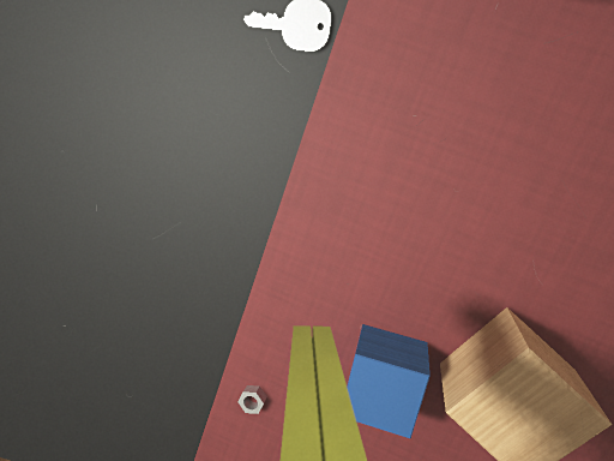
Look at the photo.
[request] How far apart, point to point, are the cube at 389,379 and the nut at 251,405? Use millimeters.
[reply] About 114 mm.
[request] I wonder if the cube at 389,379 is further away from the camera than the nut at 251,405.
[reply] No.
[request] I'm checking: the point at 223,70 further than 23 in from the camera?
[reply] No.
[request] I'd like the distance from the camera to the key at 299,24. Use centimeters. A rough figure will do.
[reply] About 25 cm.
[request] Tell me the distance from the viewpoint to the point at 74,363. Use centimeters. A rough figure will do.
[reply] About 35 cm.
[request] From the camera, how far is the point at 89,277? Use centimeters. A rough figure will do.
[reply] About 33 cm.
